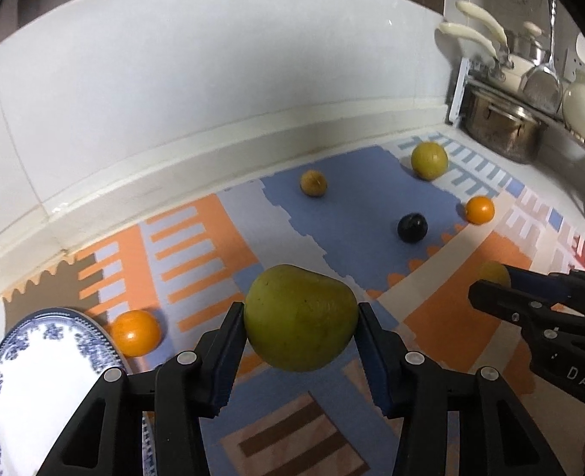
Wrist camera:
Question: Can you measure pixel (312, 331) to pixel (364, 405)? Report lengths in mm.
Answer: 84 mm

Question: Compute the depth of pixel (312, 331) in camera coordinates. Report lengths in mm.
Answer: 87 mm

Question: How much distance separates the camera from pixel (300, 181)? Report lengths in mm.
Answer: 263 mm

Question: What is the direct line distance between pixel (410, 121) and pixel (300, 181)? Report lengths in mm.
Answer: 302 mm

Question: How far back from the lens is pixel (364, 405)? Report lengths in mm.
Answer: 127 mm

